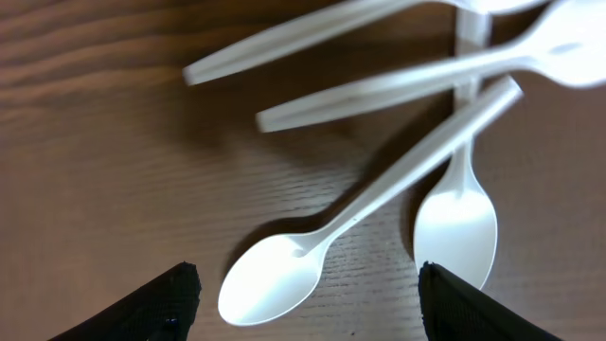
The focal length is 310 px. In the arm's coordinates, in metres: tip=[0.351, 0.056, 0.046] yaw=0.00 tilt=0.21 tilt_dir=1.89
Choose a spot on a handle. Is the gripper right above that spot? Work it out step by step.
Handle: pixel (466, 123)
Going straight down, the gripper lands at: (311, 209)
Error right in the picture ≈ 0.063 m
Error up in the picture ≈ 0.044 m
Picture right, in the arm's axes = (cos(yaw), sin(yaw)) = (cos(0.00), sin(0.00)) = (1.000, 0.000)
Picture up, in the arm's axes = (-sin(yaw), cos(yaw)) = (0.000, 1.000)
Move = error right × picture right + error up × picture up = 0.063 × (1.000, 0.000) + 0.044 × (0.000, 1.000) = (0.063, 0.044) m
Target = tip + move = (0.351, 0.056) + (0.063, 0.044) = (0.414, 0.100) m
Length of the move = √(0.063² + 0.044²) = 0.077 m
Lined up (within 0.02 m)? 0.077 ≥ 0.02, so no
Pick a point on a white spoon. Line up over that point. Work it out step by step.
White spoon: pixel (272, 278)
Going straight down, the gripper lands at: (311, 209)
Error right in the picture ≈ -0.018 m
Error up in the picture ≈ -0.034 m
Picture right, in the arm's axes = (cos(yaw), sin(yaw)) = (cos(0.00), sin(0.00)) = (1.000, 0.000)
Picture up, in the arm's axes = (-sin(yaw), cos(yaw)) = (0.000, 1.000)
Move = error right × picture right + error up × picture up = -0.018 × (1.000, 0.000) + (-0.034) × (0.000, 1.000) = (-0.018, -0.034) m
Target = tip + move = (0.351, 0.056) + (-0.018, -0.034) = (0.333, 0.022) m
Length of the move = √((-0.018)² + (-0.034)²) = 0.038 m
Lined up already (within 0.02 m)? 0.038 ≥ 0.02, so no
